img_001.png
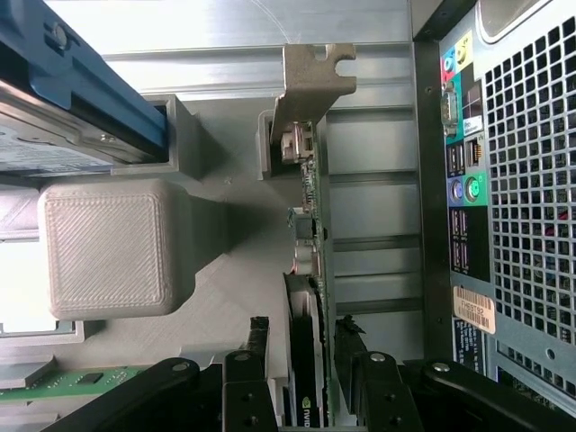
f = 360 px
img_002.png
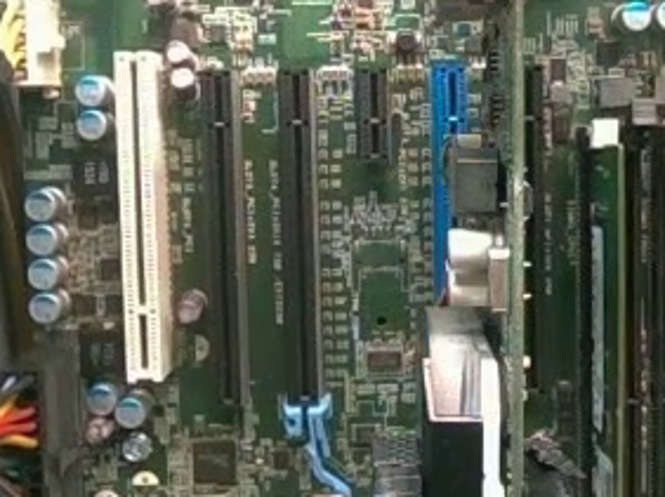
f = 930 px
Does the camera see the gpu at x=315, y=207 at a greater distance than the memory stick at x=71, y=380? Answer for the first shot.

No.

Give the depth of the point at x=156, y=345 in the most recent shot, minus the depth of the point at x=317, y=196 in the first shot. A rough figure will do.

115 mm.

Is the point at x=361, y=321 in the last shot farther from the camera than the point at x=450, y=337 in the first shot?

Yes.

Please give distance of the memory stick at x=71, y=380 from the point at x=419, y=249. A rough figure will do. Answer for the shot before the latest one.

Roughly 214 mm.

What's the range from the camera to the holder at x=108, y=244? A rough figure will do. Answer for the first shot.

Roughly 70 mm.

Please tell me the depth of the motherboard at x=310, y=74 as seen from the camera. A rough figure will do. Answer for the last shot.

Roughly 242 mm.

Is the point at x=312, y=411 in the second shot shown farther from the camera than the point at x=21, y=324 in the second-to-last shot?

Yes.

